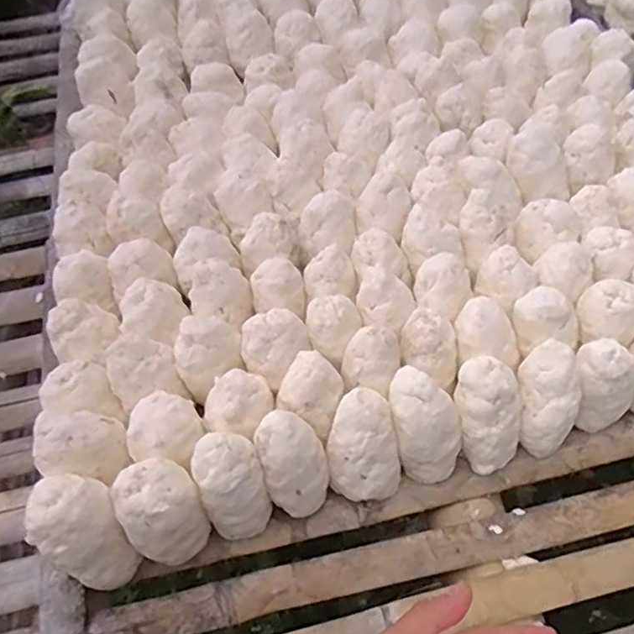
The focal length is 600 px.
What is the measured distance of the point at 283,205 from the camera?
2.516 ft

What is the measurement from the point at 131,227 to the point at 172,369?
0.199m

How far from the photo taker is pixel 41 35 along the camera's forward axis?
3.421 feet

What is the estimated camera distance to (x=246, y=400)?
0.605 meters

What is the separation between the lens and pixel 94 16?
957 millimetres

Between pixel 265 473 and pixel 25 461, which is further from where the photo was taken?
pixel 25 461

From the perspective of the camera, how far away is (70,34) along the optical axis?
102.6 centimetres

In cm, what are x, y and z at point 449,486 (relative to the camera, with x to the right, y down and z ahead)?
(14.1, 18.0, 64.3)

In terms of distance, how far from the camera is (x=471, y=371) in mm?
613

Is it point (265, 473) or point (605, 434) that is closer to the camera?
point (265, 473)

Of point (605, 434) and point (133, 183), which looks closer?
point (605, 434)

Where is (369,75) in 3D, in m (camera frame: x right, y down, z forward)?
(0.075, -0.348, 0.874)

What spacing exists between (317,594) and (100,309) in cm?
38.3

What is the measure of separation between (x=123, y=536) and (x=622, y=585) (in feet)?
1.578

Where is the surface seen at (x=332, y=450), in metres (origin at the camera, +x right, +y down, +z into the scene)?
(0.016, 0.133, 0.601)

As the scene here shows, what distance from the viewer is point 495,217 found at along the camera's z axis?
70.9cm

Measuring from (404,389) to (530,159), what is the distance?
0.361m

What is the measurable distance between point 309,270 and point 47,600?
0.427m

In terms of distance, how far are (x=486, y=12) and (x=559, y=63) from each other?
0.152 meters

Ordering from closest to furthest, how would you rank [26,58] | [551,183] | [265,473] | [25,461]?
[265,473]
[25,461]
[551,183]
[26,58]

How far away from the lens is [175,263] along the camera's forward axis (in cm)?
71.4

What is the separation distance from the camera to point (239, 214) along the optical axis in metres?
0.756

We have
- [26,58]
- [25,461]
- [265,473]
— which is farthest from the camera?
[26,58]
